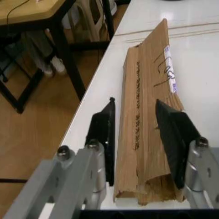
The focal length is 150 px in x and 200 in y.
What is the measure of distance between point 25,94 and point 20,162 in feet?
1.933

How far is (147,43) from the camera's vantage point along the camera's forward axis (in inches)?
10.75

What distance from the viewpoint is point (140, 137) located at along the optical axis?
19.3 centimetres

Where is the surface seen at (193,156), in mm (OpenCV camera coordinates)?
(48, 20, 82)

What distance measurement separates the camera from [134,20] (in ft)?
1.457

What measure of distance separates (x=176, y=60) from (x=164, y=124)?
0.774ft

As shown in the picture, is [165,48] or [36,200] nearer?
[36,200]

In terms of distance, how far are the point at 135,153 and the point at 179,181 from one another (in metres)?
0.097

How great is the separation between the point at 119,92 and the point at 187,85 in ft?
0.436

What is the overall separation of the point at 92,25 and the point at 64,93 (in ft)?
2.394

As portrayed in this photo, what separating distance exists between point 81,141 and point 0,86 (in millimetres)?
1483

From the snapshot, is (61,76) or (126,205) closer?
(126,205)

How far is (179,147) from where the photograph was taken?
0.293 ft

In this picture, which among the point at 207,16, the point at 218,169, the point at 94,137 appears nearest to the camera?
the point at 218,169

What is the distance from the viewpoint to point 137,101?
23.2 centimetres

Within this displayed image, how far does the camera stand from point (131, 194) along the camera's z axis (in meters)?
0.195

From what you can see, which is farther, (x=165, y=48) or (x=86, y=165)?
(x=165, y=48)

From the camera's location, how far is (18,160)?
4.280 feet

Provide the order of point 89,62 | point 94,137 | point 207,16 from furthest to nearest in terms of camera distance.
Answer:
point 89,62 → point 207,16 → point 94,137

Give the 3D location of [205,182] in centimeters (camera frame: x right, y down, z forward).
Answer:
(5.1, 2.9, 7.4)

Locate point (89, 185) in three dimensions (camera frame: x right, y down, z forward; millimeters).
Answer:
(-11, 30, 78)

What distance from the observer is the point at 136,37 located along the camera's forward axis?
1.297ft

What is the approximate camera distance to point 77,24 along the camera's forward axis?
6.510 feet
